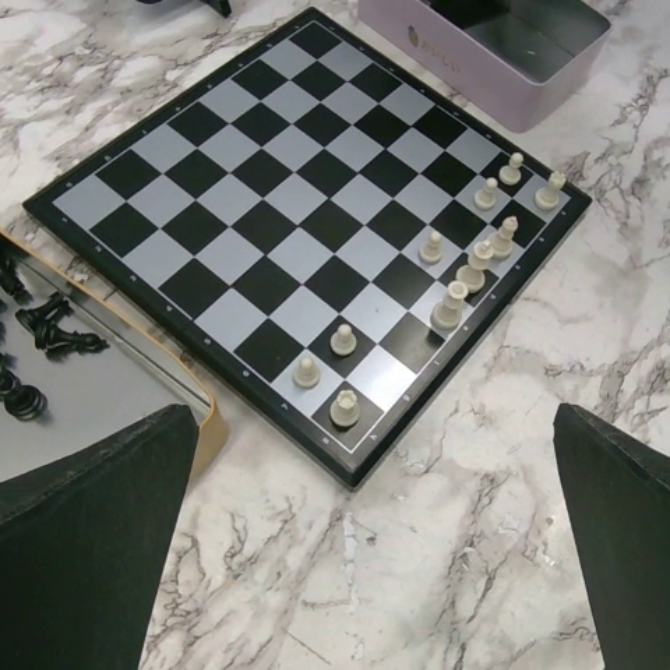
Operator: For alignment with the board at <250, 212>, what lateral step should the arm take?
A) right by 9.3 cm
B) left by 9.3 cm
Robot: B
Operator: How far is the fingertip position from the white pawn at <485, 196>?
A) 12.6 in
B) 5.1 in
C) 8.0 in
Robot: A
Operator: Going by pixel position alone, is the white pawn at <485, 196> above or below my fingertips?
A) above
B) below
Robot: A
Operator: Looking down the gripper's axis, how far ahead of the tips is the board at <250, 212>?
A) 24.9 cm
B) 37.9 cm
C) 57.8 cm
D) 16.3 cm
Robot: A
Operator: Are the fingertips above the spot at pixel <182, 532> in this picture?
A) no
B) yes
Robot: B
